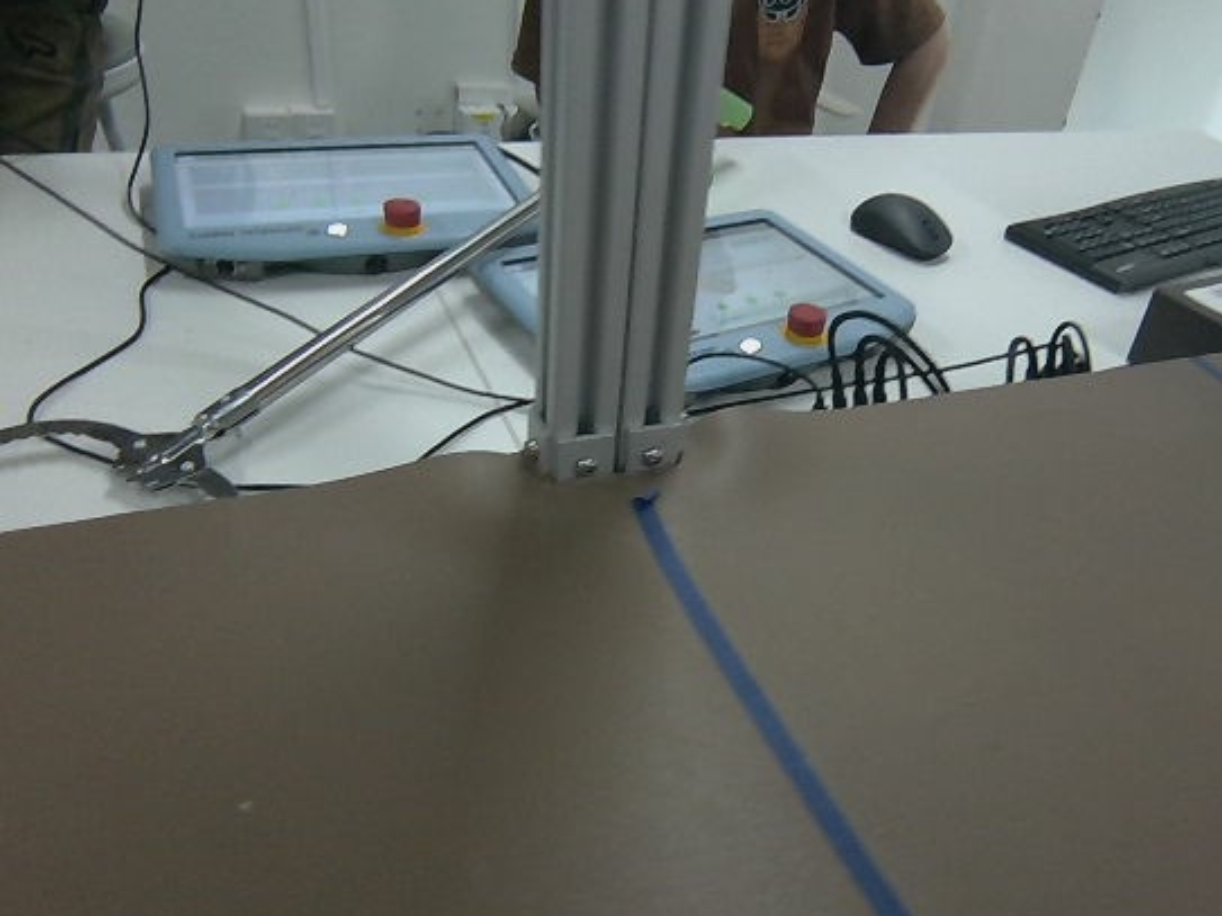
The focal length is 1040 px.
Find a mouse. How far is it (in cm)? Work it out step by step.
Pixel: (896, 221)
Edges: (861, 204), (951, 245)
Size in pixels = sqrt((951 - 861)**2 + (245 - 204)**2) = 99 px
Physical size ~ 9.4 cm
Depth = focal length * physical size / size in pixels = 1040 * 9.4 / 99 = 98.7 cm
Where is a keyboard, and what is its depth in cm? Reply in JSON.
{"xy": [1133, 244], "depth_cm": 103.6}
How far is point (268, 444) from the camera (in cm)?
64.1
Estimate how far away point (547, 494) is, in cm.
45.7
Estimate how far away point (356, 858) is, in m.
0.307
